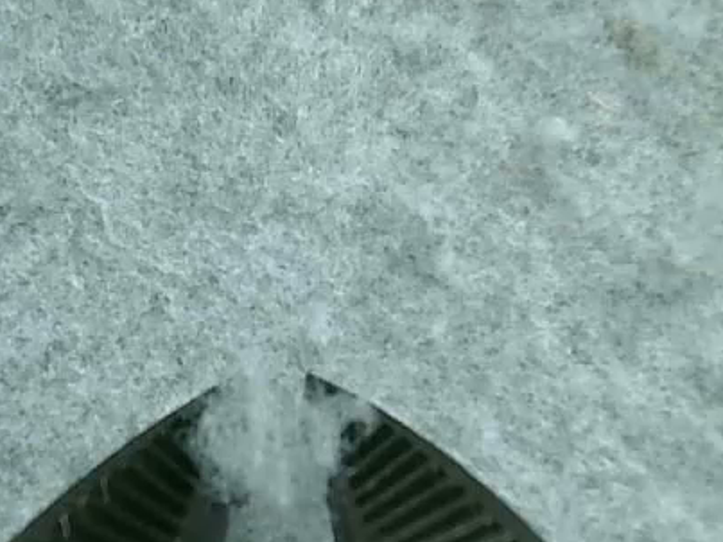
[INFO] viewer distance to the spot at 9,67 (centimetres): 14
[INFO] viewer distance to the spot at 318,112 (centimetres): 14
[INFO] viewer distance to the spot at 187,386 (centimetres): 14
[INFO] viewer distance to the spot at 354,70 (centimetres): 14
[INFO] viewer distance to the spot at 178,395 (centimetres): 14
